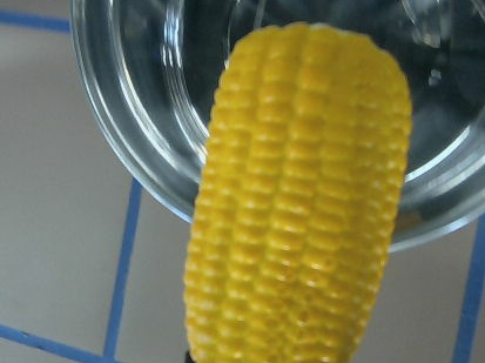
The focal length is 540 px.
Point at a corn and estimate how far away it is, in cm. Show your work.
Location: (298, 200)
Edges: (192, 232), (384, 265)
Span in pixels = √((384 - 192)² + (265 - 232)²) = 195 px
Physical span ≈ 4.5 cm
Distance = focal length · physical span / span in pixels = 540 · 4.5 / 195 = 12.5 cm
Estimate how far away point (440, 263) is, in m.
0.34
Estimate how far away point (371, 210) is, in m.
0.12
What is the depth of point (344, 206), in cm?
11.9
